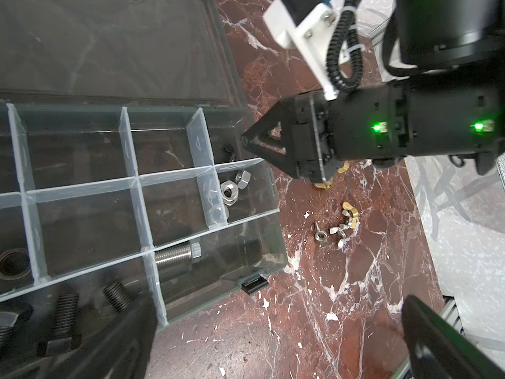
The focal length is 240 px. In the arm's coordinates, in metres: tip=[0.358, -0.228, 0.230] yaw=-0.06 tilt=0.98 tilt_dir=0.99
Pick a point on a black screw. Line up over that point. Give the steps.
Black screw: at (120, 298)
Going straight down, the gripper lands at: (156, 282)
Gap right in the image: about -0.032 m
Gap up in the image: about -0.010 m
Image right, in the arm's axes = (cos(yaw), sin(yaw)) = (cos(-0.06), sin(-0.06)) = (0.998, -0.060)
Image up, in the arm's axes = (-sin(yaw), cos(yaw)) = (0.060, 0.998)
Move = gap right * image right + gap up * image up = -0.032 * (0.998, -0.060) + (-0.010) * (0.060, 0.998) = (-0.033, -0.008) m
Goal = tip + move = (0.358, -0.228) + (-0.033, -0.008) = (0.325, -0.236) m
Distance to move = sqrt((-0.033)^2 + (-0.008)^2) = 0.034 m
Lined up already (within 0.02 m)? 0.034 >= 0.02, so no
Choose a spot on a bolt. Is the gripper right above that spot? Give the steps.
Bolt: at (64, 340)
Going straight down, the gripper lands at: (156, 282)
Gap right in the image: about -0.065 m
Gap up in the image: about -0.036 m
Image right, in the arm's axes = (cos(yaw), sin(yaw)) = (cos(-0.06), sin(-0.06)) = (0.998, -0.060)
Image up, in the arm's axes = (-sin(yaw), cos(yaw)) = (0.060, 0.998)
Move = gap right * image right + gap up * image up = -0.065 * (0.998, -0.060) + (-0.036) * (0.060, 0.998) = (-0.067, -0.032) m
Goal = tip + move = (0.358, -0.228) + (-0.067, -0.032) = (0.291, -0.260) m
Distance to move = sqrt((-0.067)^2 + (-0.032)^2) = 0.074 m
Lined up (within 0.02 m)? 0.074 >= 0.02, so no
